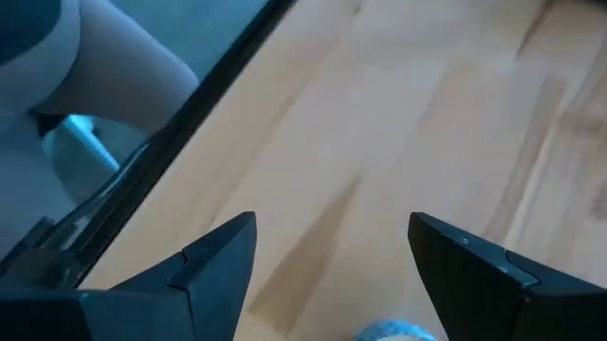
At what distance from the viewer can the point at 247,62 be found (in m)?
0.239

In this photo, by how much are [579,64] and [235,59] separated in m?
0.268

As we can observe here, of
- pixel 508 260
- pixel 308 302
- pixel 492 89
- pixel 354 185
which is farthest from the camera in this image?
pixel 492 89

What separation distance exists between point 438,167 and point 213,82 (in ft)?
0.580

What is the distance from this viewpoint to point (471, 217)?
20.4 centimetres

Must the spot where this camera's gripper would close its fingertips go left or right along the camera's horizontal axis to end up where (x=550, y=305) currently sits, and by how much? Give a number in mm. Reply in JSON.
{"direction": "right", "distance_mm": 31}

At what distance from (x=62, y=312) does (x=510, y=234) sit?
0.232m

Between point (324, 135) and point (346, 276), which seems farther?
point (324, 135)

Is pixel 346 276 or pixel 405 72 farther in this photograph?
pixel 405 72

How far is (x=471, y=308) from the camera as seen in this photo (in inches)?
2.86

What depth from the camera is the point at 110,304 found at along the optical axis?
0.038m

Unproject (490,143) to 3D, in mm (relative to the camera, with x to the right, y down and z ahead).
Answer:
(129, -20, 219)

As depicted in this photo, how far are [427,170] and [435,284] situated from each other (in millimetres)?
137

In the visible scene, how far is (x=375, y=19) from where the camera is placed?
0.251 m

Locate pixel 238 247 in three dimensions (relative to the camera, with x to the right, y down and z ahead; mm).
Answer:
(-20, 21, 85)

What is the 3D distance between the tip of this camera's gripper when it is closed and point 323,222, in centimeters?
9.6

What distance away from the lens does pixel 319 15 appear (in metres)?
0.253

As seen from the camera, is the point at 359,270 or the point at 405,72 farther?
the point at 405,72

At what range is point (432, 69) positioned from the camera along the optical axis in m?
0.237

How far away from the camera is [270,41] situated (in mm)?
246

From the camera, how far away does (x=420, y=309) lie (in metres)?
0.188

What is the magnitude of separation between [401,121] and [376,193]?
0.190ft

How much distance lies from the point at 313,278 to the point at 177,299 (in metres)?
0.149

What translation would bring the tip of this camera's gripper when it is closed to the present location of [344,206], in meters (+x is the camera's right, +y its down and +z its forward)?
(0.013, 0.005, 0.098)

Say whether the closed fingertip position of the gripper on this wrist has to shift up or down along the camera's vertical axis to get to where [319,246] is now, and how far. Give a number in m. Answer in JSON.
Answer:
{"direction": "down", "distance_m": 0.030}

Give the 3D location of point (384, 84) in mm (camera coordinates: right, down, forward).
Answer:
(56, -66, 233)

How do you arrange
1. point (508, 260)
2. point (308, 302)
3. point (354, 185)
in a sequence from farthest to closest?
point (354, 185) > point (308, 302) > point (508, 260)
